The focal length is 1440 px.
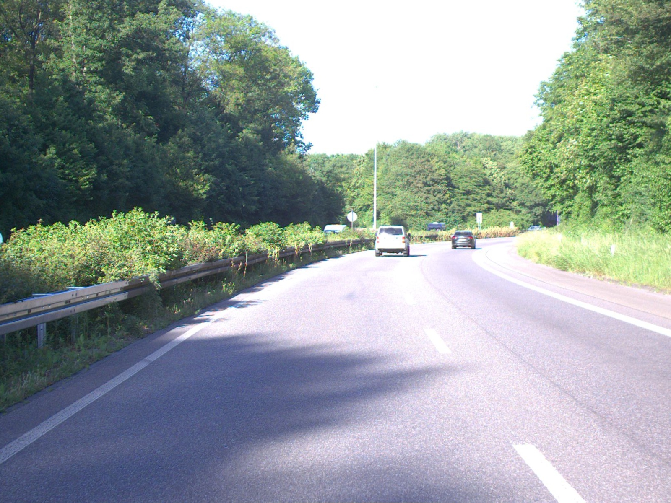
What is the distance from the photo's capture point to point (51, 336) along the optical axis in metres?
17.5

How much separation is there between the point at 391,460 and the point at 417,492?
1294 mm

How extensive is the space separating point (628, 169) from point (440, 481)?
203 ft

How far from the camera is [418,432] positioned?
10.9 m

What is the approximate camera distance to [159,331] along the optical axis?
20.9 metres

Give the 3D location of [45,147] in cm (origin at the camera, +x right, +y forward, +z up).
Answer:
(-1567, 7764, 555)

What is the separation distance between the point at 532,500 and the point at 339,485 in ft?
3.81

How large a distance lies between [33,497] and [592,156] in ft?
240

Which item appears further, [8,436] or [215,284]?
[215,284]

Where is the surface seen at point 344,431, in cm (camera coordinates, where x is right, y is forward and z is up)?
(7, 1093, -136)

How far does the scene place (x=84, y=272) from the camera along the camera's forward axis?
784 inches

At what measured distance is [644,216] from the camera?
67083 millimetres

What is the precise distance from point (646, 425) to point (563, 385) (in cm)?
290

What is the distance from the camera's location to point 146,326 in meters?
20.0

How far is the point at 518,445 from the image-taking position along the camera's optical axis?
10154 millimetres

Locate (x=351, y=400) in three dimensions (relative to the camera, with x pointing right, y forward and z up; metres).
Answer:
(0.14, 12.83, -1.33)

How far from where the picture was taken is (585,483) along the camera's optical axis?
28.7 ft

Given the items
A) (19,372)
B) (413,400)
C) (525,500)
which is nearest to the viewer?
(525,500)

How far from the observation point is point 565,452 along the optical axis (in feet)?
32.6

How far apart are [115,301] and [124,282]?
24.0 inches

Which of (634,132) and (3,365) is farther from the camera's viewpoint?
(634,132)

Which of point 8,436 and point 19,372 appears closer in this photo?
point 8,436

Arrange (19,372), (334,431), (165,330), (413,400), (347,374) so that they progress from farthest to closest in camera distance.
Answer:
(165,330) → (347,374) → (19,372) → (413,400) → (334,431)
